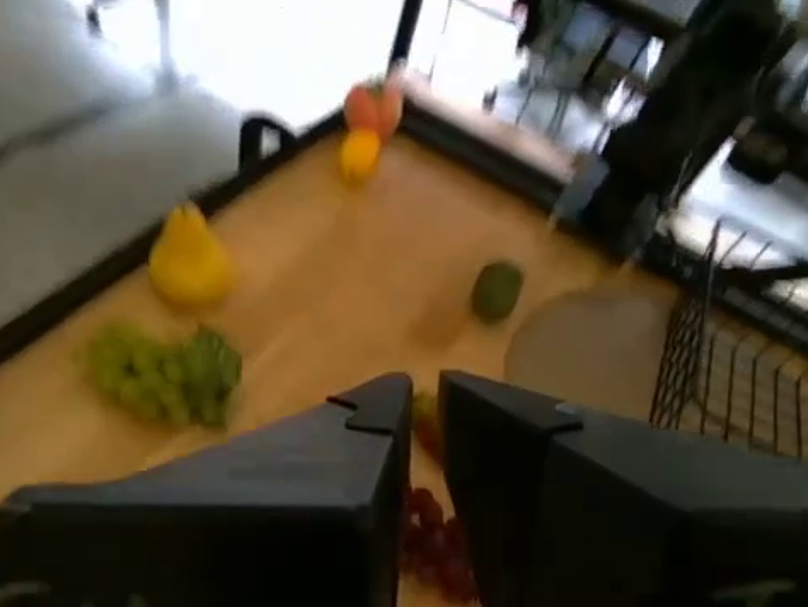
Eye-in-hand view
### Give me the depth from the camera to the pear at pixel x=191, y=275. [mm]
approximately 480 mm

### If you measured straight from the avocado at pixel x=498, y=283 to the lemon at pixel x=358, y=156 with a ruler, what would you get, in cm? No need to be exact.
approximately 23 cm

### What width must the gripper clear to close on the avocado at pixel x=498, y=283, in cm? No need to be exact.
approximately 4 cm

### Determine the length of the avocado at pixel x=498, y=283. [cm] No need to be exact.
approximately 7 cm

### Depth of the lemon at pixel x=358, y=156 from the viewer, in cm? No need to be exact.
approximately 66 cm

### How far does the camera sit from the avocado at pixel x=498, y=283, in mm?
approximately 565 mm

